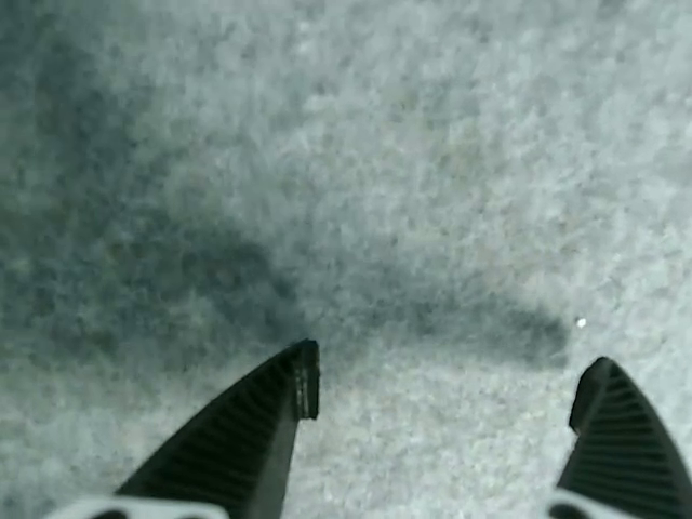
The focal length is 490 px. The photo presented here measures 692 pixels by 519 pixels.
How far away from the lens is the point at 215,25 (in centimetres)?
10.2

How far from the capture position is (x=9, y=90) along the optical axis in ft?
0.342

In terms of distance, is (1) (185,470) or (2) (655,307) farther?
(2) (655,307)

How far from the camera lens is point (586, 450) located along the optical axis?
88 mm

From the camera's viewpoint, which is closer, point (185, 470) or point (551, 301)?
point (185, 470)

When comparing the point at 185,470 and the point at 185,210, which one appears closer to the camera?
the point at 185,470

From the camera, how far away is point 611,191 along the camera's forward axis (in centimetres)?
11.2

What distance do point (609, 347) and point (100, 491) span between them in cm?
13.8

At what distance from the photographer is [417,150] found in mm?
109

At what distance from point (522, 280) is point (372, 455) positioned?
0.060 metres

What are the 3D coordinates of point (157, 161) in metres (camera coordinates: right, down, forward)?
(-0.045, -0.022, 0.109)

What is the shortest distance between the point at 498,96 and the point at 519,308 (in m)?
0.050

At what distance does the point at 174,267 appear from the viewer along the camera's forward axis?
4.55 inches

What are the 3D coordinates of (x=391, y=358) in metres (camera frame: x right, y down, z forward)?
(0.008, 0.025, 0.122)

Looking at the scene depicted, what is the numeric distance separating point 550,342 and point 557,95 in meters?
0.058

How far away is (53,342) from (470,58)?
0.388 feet

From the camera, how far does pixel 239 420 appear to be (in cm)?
9.3

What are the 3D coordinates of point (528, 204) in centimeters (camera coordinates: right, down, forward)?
(3.9, -1.3, 11.2)

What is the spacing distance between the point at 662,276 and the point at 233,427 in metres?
0.103

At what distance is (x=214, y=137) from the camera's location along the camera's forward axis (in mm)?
108

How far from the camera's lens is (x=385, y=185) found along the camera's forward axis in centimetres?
11.1
